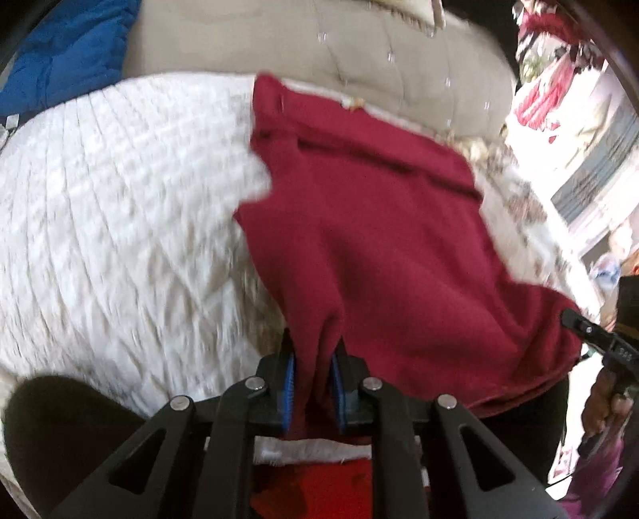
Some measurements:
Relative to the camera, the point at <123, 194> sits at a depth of 6.6in.
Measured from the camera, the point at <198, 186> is 7.6in away.
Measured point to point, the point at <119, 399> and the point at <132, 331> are 2.0in apart.
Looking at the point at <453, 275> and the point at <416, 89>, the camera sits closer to the point at <453, 275>.
